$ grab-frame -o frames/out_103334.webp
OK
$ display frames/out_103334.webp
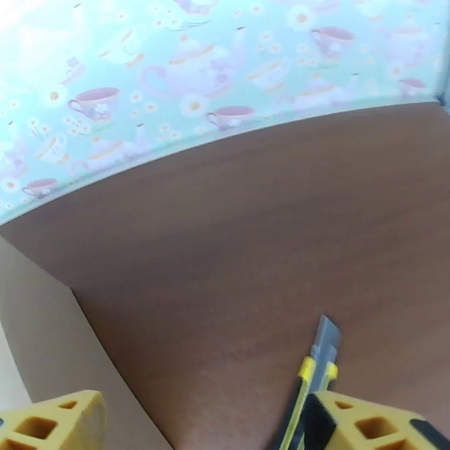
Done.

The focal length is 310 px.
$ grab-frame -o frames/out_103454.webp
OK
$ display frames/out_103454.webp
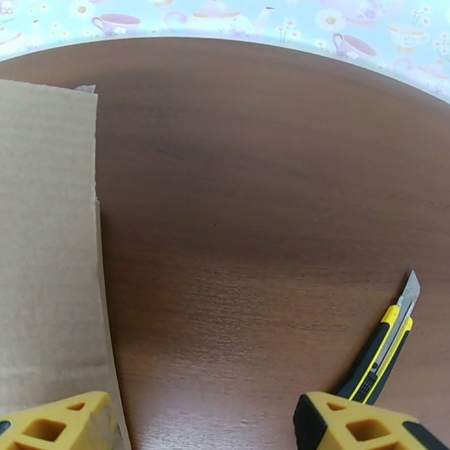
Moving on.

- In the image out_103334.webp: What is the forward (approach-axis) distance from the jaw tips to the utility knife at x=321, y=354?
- ~4.7 inches
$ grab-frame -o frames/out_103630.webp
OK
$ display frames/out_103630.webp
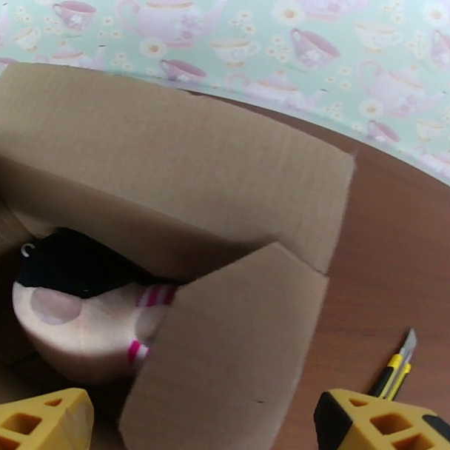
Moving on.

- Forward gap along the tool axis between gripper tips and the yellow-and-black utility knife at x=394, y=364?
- ~5.4 inches
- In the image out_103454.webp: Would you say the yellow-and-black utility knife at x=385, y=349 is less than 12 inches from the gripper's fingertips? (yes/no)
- yes
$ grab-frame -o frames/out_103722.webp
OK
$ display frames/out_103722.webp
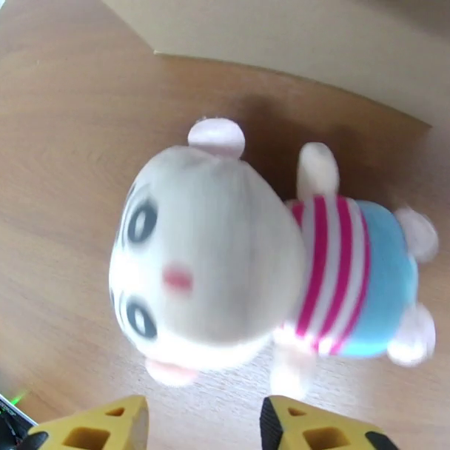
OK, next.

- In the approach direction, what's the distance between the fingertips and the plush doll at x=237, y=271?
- ~1.4 inches
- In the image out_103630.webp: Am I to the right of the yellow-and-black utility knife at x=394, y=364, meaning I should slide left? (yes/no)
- no
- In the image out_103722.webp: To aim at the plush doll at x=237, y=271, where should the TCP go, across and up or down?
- right 0.3 inches, then up 1.1 inches
